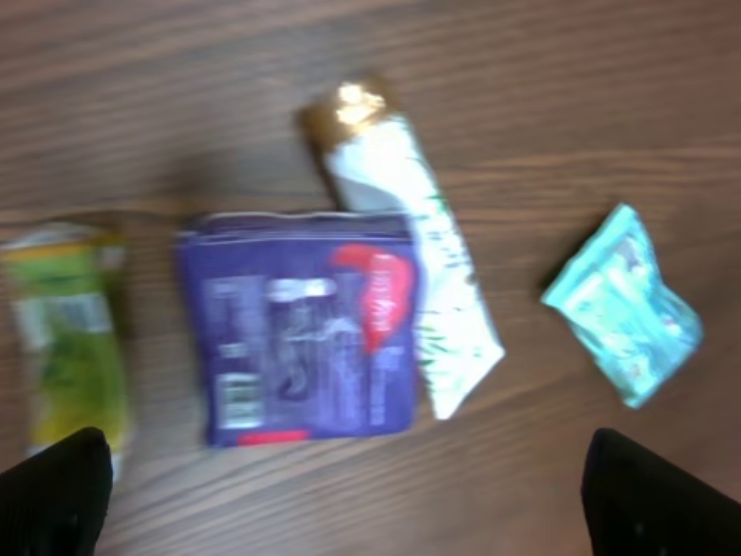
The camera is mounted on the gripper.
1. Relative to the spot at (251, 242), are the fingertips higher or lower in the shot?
lower
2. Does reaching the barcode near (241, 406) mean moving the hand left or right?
left
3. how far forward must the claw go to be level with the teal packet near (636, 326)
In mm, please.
228mm
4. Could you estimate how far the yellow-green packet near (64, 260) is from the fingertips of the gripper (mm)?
184mm
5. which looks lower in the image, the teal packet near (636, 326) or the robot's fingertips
the robot's fingertips
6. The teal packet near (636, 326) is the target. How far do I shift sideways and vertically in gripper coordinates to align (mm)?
209mm right; 111mm down
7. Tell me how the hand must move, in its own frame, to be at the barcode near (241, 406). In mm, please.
51mm left; 106mm down; 138mm forward
